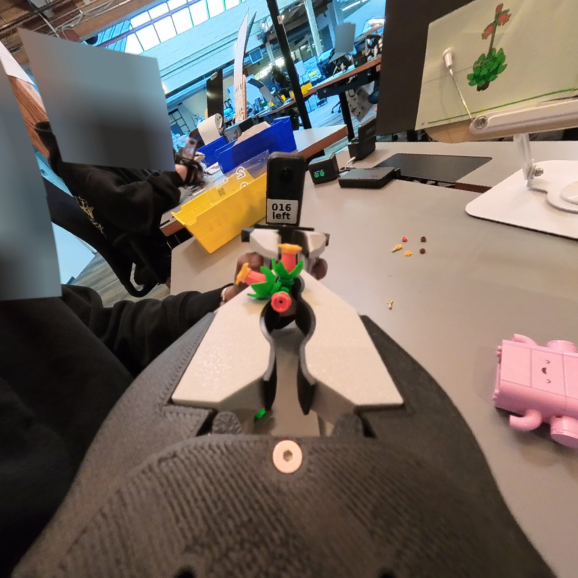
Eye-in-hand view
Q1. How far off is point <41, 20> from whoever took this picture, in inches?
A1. 146.1 in

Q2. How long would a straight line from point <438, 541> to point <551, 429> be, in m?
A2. 0.198 m

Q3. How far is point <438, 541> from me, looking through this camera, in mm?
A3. 40 mm

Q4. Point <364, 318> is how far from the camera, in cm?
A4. 9.3 cm

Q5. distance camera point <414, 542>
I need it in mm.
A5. 40 mm

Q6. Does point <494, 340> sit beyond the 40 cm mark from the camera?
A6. No

